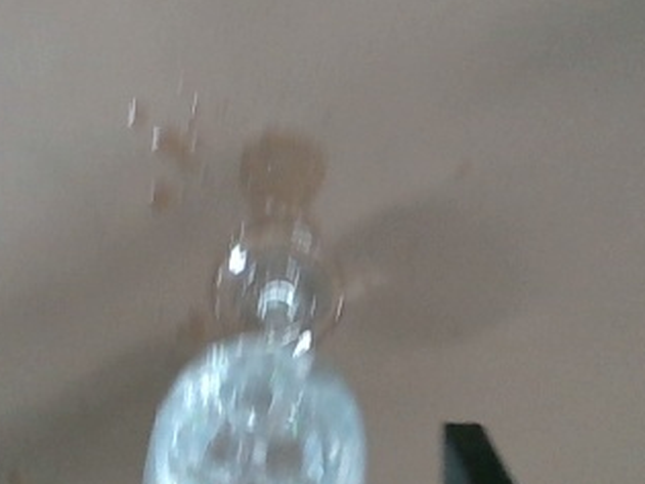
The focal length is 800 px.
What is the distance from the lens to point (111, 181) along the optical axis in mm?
412

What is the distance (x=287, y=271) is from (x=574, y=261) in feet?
0.490

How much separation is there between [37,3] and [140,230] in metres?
0.129

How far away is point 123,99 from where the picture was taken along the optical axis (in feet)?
1.299

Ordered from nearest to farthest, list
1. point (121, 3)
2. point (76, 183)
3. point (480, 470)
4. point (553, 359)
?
1. point (480, 470)
2. point (121, 3)
3. point (76, 183)
4. point (553, 359)

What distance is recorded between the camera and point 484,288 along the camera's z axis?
430mm

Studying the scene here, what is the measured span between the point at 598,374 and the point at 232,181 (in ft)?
0.732

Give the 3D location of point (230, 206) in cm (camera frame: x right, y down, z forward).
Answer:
(-4.9, -1.9, 41.6)

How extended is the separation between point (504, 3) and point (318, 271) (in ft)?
0.545

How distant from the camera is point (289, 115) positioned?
1.305 ft

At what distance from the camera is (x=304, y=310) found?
0.436 m

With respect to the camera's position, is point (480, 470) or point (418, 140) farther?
point (418, 140)

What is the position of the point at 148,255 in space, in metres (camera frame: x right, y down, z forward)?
(-0.094, 0.007, 0.427)

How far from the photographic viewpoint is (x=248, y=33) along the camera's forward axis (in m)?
0.383

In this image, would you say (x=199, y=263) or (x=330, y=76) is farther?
(x=199, y=263)

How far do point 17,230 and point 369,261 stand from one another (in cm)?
19.1

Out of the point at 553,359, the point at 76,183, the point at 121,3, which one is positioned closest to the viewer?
the point at 121,3

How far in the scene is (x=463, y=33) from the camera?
38.2 centimetres

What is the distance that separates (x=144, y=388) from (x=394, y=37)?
240 mm

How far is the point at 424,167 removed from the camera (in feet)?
1.334

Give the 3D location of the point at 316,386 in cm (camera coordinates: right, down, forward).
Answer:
(-0.3, 5.2, 29.8)

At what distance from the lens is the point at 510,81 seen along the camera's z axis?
1.278 ft

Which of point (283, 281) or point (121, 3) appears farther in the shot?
point (283, 281)
